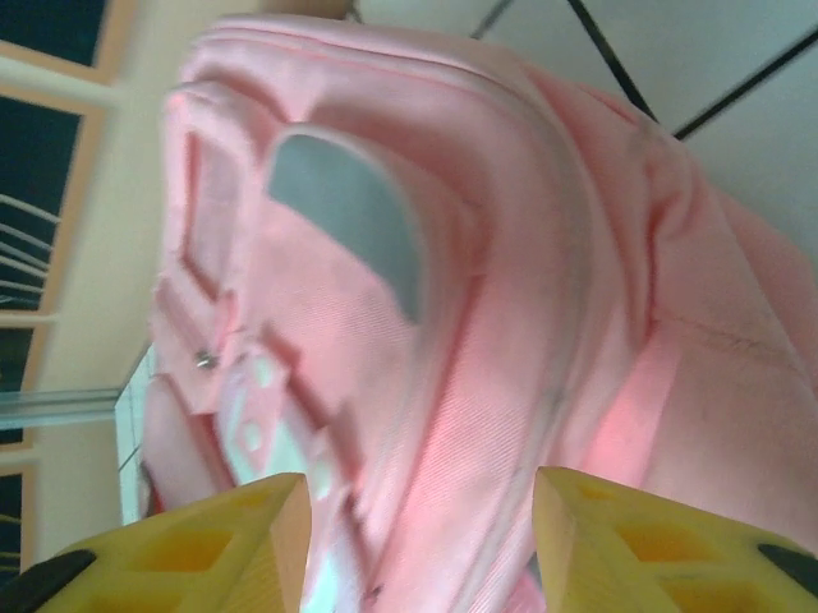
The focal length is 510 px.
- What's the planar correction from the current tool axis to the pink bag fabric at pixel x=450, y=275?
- 0.008 m right, 0.027 m up.
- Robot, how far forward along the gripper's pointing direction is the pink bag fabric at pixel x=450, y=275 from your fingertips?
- Roughly 0.042 m.
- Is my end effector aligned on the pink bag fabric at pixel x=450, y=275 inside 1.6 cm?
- Nope
